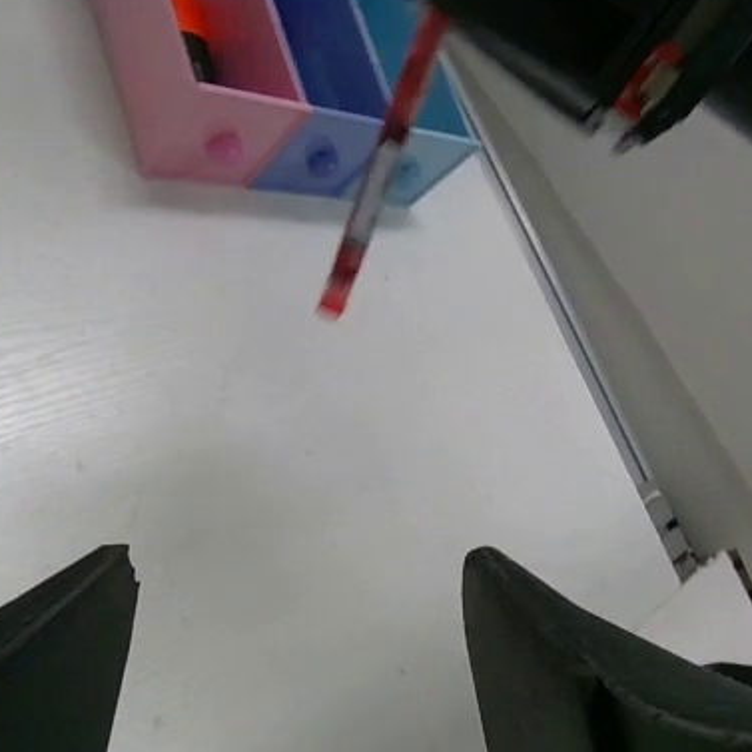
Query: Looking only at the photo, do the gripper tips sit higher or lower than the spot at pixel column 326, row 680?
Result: In the photo, the gripper tips appear higher than the spot at pixel column 326, row 680.
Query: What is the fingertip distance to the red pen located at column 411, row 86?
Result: About 17.6 centimetres from the red pen located at column 411, row 86.
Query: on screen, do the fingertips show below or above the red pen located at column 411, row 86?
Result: The fingertips appear below the red pen located at column 411, row 86 in the frame.
